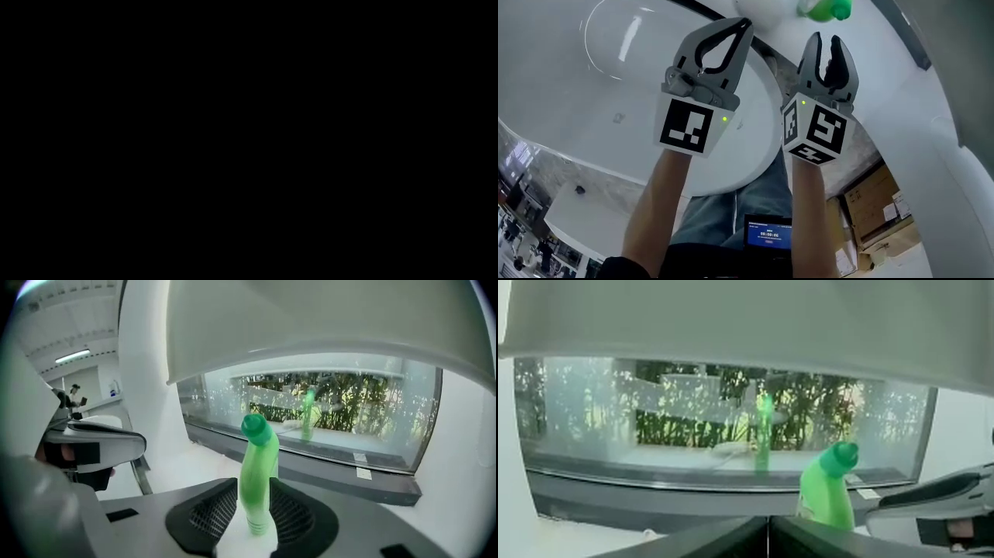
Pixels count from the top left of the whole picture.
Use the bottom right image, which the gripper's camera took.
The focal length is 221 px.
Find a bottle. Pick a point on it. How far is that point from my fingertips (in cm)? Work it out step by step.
Where the fingertips would meet: at (782, 511), depth ≈ 11.0 cm
Bottle: at (829, 491), depth ≈ 21.7 cm
Ahead = object depth - fingertip depth = 21.7 - 11.0 = 10.7 cm
Right of the fingertips ≈ 5.6 cm
Down from the fingertips ≈ 3.1 cm
Distance = √(ahead² + right² + down²) = √(10.7² + 5.6² + 3.1²) = 12.5 cm
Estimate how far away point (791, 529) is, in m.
0.091
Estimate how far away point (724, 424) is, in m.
0.517
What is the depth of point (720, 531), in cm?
8.7
